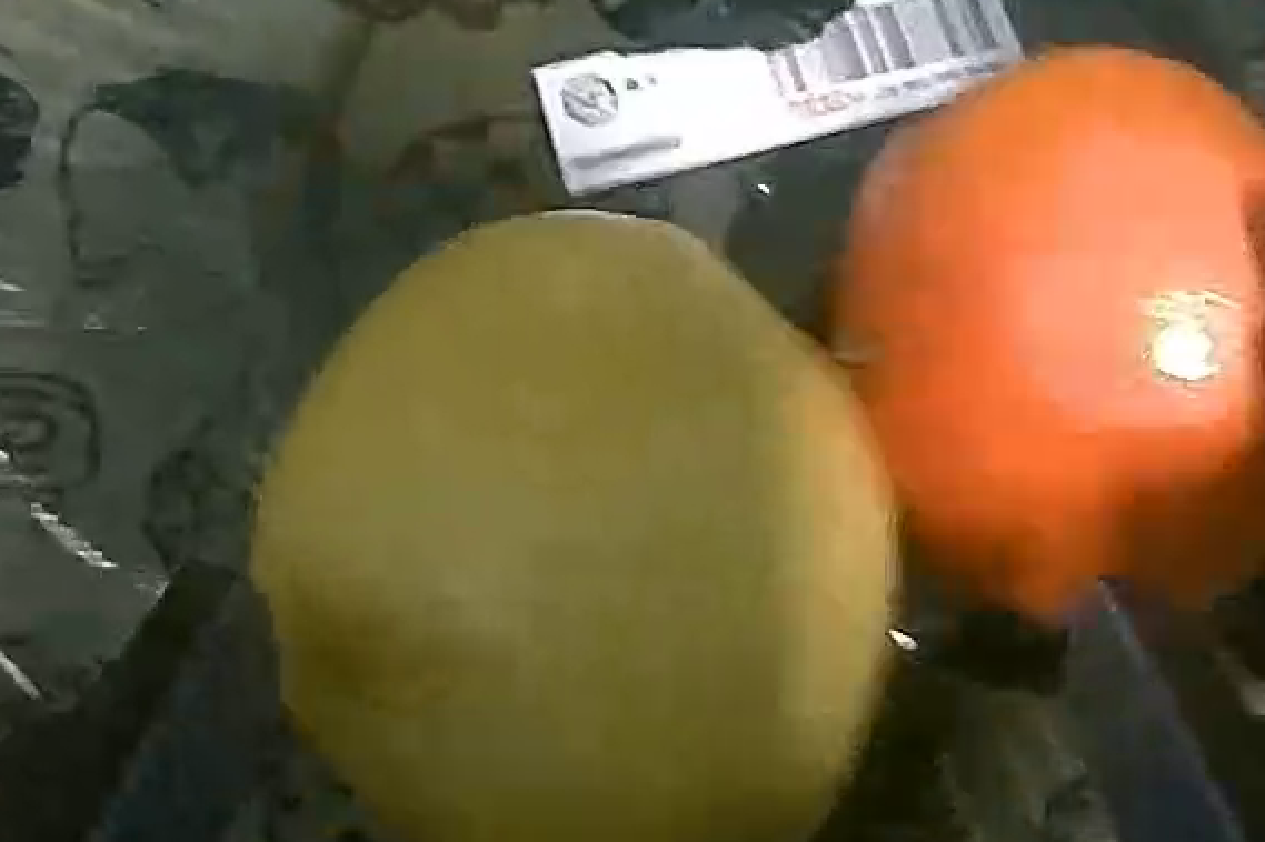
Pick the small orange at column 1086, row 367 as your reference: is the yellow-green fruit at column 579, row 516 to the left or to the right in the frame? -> left
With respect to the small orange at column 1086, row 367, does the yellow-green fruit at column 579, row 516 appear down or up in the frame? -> down
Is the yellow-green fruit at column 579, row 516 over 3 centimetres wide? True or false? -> true
